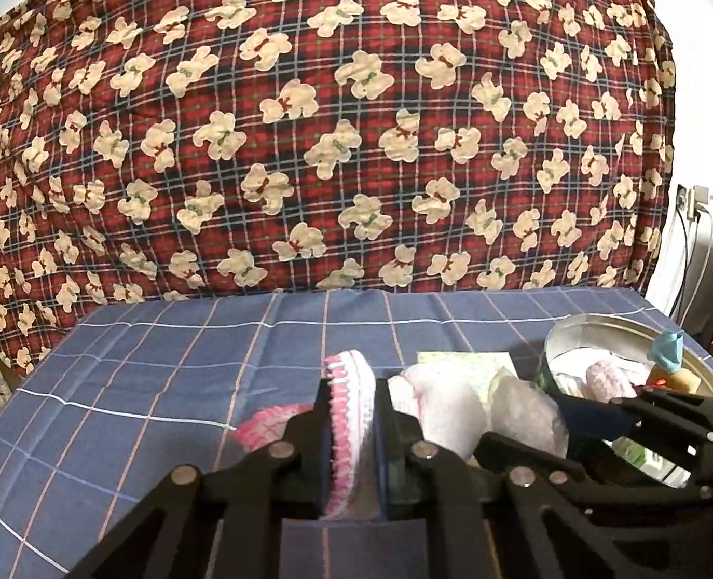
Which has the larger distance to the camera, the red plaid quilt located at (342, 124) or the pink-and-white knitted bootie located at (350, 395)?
The red plaid quilt.
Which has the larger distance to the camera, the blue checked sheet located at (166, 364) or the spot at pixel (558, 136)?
The spot at pixel (558, 136).
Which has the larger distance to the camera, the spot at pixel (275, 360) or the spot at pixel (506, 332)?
The spot at pixel (506, 332).
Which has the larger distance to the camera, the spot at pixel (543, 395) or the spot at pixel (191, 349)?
The spot at pixel (191, 349).
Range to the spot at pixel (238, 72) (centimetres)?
32.7 centimetres.
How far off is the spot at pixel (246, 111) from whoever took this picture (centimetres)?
35.7 centimetres.
